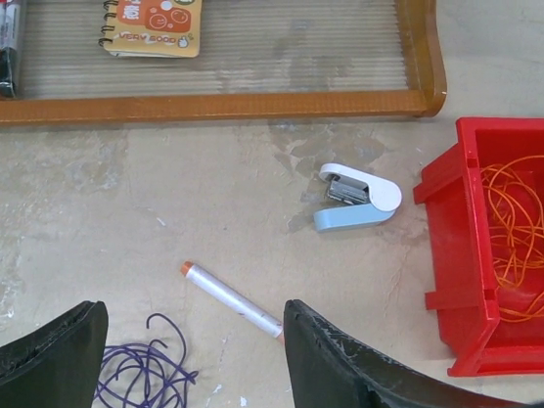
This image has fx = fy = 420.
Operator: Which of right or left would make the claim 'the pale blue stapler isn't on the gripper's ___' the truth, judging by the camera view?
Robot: Left.
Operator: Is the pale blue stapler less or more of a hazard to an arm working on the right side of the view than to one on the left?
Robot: More.
